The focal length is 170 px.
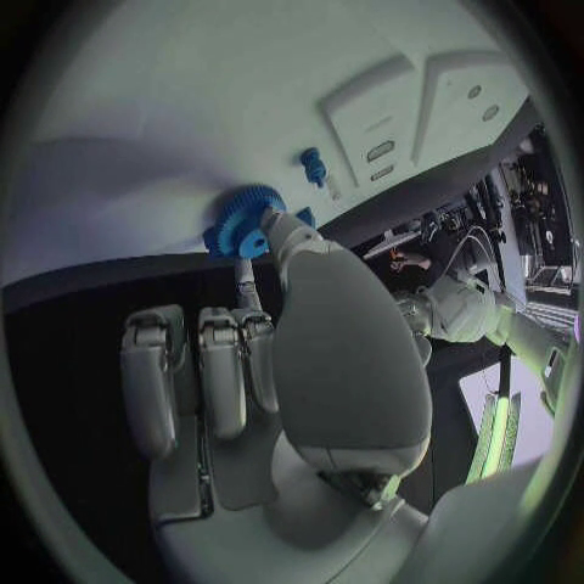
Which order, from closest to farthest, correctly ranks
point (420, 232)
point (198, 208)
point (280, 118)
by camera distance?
point (280, 118) < point (198, 208) < point (420, 232)

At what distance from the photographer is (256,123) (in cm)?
6.3

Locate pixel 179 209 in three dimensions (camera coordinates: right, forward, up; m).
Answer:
(-0.075, 0.094, 0.046)

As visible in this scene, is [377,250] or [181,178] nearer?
[181,178]

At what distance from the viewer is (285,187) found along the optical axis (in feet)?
0.408

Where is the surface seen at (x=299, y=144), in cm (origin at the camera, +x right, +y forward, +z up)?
(0.8, 8.5, 7.2)

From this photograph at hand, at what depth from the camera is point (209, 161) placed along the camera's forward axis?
0.237 ft

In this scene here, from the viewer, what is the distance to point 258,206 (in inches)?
4.64

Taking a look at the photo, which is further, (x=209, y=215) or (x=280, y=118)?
(x=209, y=215)

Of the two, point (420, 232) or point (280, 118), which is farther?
point (420, 232)

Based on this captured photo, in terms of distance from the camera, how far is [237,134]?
0.065 metres

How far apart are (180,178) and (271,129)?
5.4 cm

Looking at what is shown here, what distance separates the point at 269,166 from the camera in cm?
9.5

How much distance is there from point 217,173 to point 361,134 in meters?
0.090

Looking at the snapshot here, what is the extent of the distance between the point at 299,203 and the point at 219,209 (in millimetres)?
80

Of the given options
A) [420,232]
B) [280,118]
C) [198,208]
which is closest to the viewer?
[280,118]

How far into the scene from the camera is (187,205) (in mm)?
95

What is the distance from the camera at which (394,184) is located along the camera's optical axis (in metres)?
0.169

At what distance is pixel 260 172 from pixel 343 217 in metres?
0.183

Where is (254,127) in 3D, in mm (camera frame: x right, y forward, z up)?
(-16, 64, 65)

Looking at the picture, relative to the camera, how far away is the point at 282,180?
0.375 ft

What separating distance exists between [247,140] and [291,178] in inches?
2.00

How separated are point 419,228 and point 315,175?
1.599 meters
